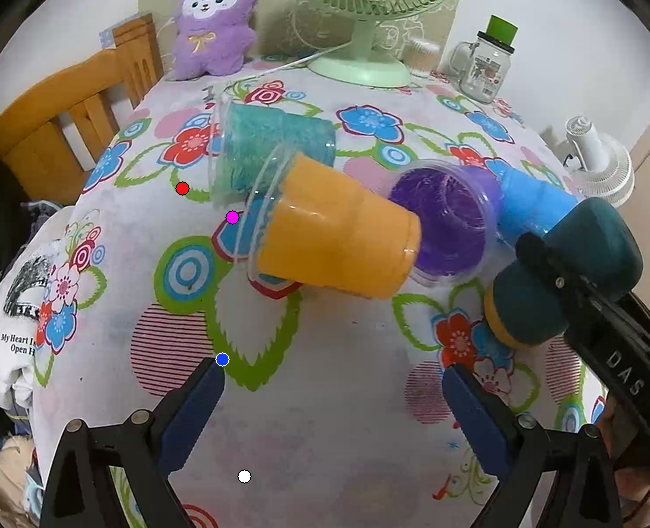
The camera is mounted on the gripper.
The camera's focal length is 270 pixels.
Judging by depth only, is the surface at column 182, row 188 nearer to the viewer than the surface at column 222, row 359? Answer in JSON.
{"estimate": false}
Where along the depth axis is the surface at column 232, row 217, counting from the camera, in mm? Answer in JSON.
{"estimate_mm": 188}
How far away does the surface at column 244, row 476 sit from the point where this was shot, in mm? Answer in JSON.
{"estimate_mm": 106}
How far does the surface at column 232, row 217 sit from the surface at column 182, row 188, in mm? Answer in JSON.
{"estimate_mm": 62}
